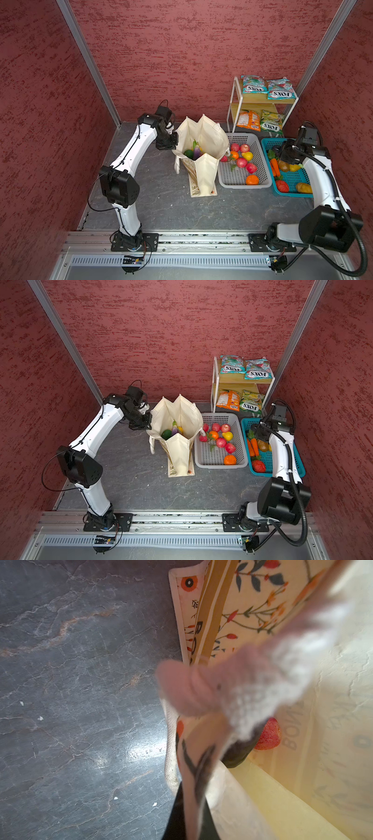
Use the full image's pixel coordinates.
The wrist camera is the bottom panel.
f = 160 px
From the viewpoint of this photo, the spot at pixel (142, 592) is 9.5 inches away.
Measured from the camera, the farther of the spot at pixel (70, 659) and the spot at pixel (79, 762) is the spot at pixel (79, 762).
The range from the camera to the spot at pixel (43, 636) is 8.7 inches.
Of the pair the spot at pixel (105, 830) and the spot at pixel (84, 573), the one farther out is the spot at pixel (105, 830).
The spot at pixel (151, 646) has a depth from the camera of 10.3 inches.
